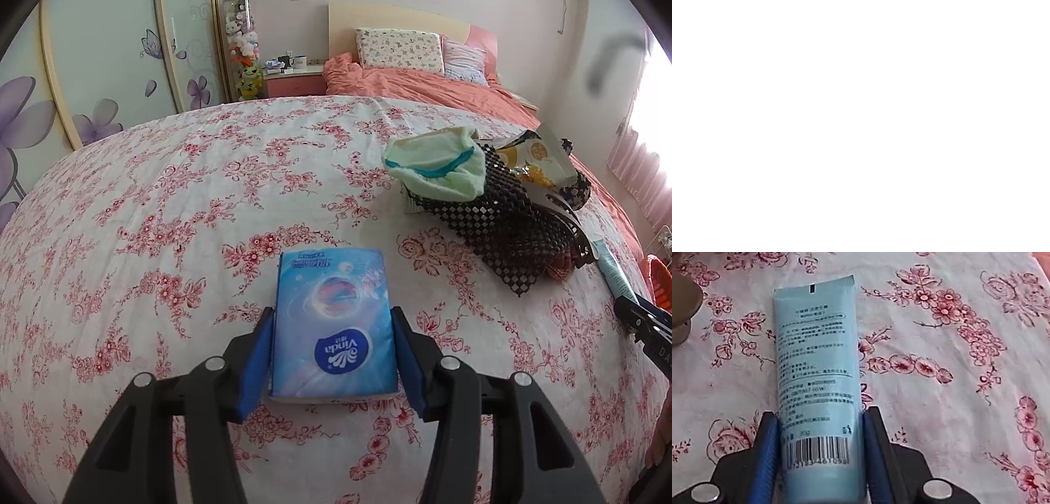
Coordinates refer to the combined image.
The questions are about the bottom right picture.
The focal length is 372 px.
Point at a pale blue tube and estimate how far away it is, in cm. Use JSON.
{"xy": [817, 360], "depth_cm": 12.5}
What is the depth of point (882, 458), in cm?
8.7
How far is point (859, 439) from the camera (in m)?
0.107
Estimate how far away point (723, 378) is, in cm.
14.6
